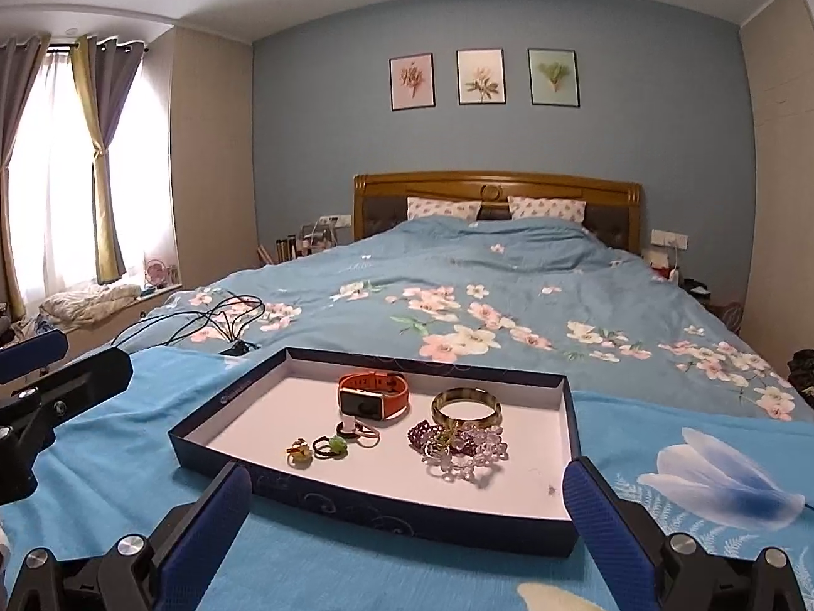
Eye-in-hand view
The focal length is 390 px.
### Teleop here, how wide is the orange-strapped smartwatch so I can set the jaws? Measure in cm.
6.4 cm

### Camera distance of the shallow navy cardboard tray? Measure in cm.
21.3 cm

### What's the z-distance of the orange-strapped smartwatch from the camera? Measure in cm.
32.8 cm

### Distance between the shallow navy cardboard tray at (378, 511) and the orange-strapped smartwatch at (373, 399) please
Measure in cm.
12.8 cm

